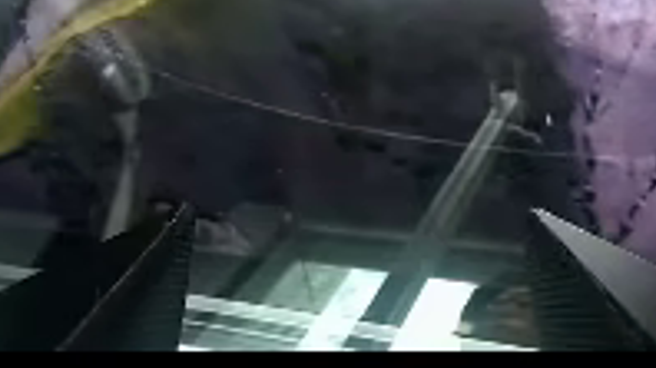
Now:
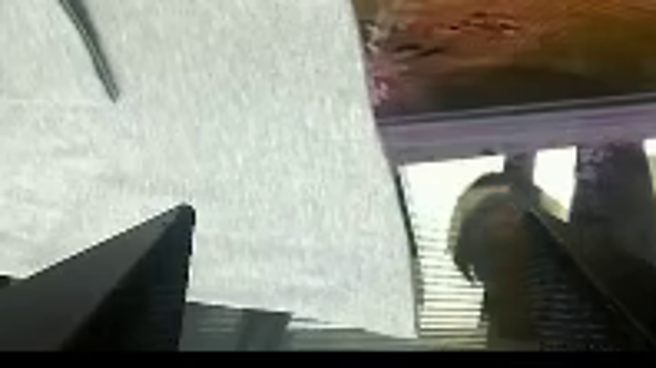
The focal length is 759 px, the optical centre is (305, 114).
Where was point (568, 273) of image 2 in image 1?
on the gripper
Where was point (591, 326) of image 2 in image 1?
on the gripper
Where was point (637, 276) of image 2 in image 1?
on the gripper
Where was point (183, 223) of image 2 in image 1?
on the gripper
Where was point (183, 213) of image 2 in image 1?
on the gripper
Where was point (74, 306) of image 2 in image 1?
on the gripper
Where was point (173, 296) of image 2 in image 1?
on the gripper
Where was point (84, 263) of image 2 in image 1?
on the gripper
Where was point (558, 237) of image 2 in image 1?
on the gripper
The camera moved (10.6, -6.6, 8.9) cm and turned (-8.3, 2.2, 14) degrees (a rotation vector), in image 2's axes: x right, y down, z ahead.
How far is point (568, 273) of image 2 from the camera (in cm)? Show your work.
Match in image 1: it moves with the camera, so can't triangulate
Depth ≈ 15.1 cm
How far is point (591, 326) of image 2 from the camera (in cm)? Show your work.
Match in image 1: it moves with the camera, so can't triangulate
Depth ≈ 14.0 cm
